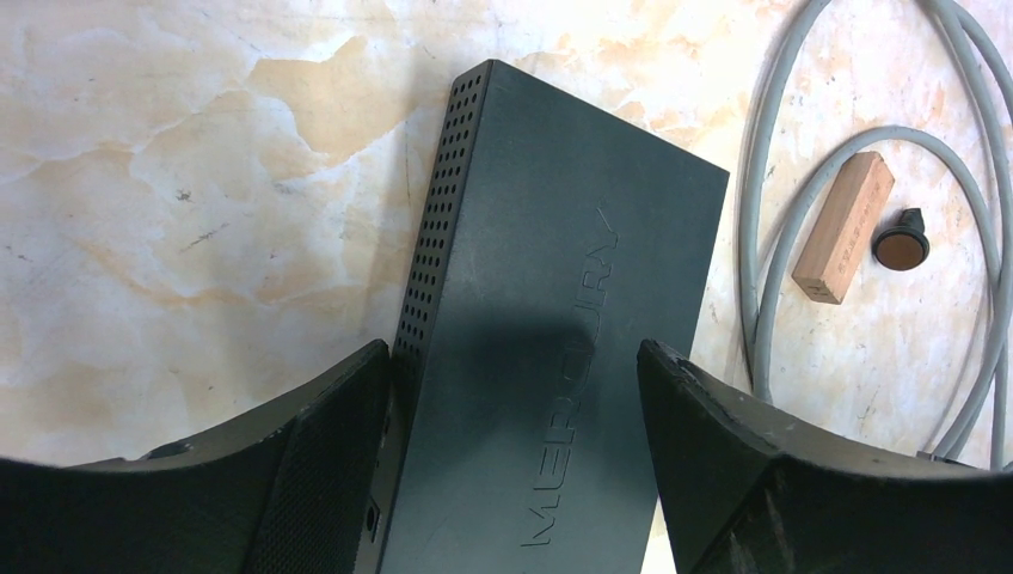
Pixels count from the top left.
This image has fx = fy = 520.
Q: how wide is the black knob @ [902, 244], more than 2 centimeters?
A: Yes
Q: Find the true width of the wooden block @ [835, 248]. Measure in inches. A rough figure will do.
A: 1 inch
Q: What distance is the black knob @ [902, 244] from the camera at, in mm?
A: 276 millimeters
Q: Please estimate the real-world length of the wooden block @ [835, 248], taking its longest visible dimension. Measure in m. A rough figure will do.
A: 0.08 meters
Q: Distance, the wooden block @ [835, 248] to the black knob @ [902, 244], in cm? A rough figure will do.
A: 6 centimeters
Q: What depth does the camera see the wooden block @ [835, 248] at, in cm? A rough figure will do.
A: 24 centimeters
